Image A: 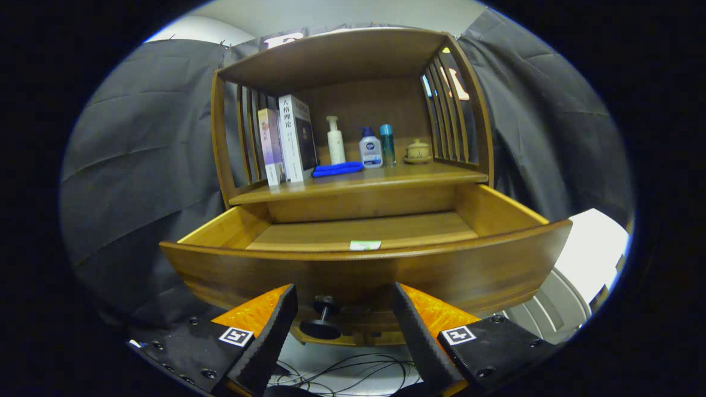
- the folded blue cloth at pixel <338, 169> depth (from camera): 50.3 centimeters
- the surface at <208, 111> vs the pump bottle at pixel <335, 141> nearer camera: the pump bottle at pixel <335, 141>
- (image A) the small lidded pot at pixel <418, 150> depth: 52.5 centimeters
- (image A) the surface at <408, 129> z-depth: 60.9 centimeters
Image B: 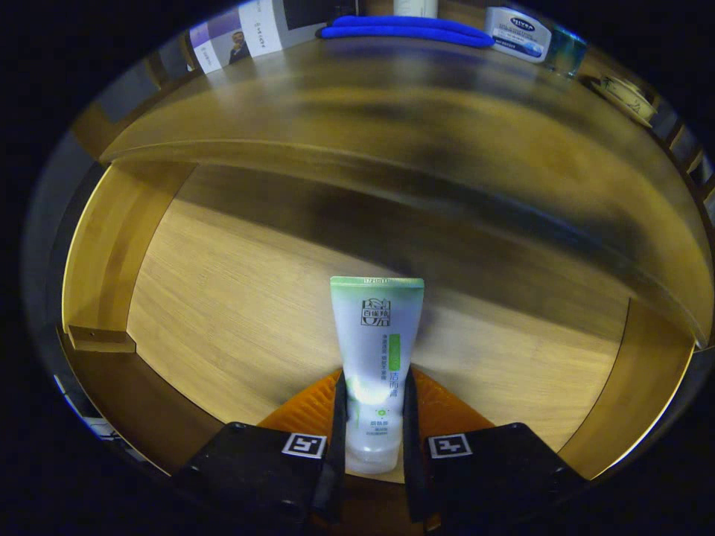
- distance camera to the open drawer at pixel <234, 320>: 16.8 centimeters
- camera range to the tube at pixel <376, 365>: 11.4 centimeters
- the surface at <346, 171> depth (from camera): 18.0 centimeters
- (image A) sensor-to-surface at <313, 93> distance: 59.4 centimeters
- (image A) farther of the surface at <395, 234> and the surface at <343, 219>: the surface at <343, 219>
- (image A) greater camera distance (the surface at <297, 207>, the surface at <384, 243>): the surface at <297, 207>
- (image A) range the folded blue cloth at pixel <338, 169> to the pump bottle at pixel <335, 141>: 11.0 centimeters
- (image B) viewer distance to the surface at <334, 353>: 15.1 centimeters
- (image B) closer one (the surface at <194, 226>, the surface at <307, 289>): the surface at <307, 289>
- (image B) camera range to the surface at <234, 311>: 16.9 centimeters
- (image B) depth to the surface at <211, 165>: 20.9 centimeters
